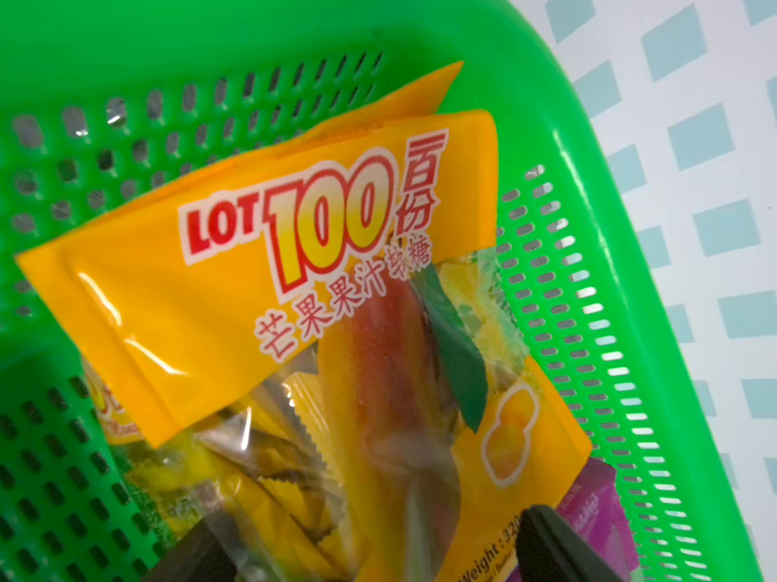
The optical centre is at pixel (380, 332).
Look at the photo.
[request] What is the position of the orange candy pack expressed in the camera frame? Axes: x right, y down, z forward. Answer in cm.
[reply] (-2.6, -0.5, 10.3)
